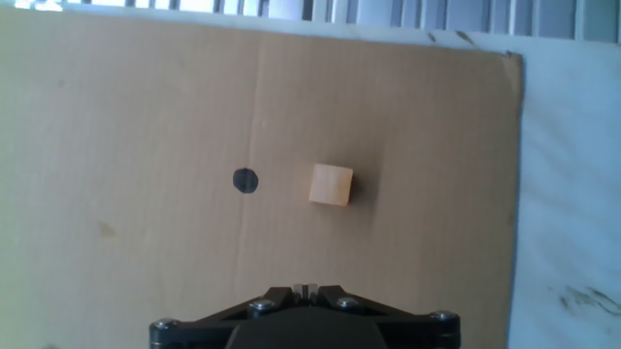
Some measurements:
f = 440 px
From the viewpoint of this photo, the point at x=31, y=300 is thirty-six centimetres away.
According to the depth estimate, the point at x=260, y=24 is thirty-eight centimetres from the camera.
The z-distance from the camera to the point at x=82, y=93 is thirty-seven centimetres.
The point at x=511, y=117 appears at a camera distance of thirty-seven centimetres.
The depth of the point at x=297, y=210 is thirty-six centimetres.
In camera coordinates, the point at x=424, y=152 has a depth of thirty-seven centimetres.
